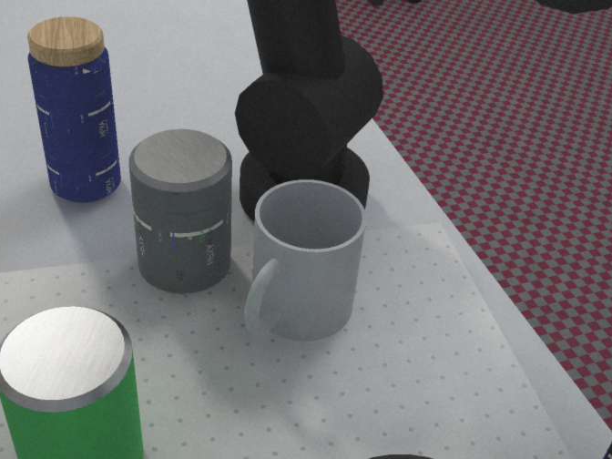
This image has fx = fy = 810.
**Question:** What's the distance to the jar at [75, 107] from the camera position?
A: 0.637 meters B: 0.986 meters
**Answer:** A

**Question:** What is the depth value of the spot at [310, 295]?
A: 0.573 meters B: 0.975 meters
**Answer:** A

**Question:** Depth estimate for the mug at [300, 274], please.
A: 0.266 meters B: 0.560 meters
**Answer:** B

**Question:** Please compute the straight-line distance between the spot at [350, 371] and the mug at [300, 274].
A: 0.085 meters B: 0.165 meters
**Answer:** A

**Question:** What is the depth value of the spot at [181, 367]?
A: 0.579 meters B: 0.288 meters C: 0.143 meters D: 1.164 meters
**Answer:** A

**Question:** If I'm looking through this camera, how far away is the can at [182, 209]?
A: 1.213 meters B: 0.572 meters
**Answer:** B

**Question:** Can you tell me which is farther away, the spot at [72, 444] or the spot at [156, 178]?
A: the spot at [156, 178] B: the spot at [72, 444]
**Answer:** A

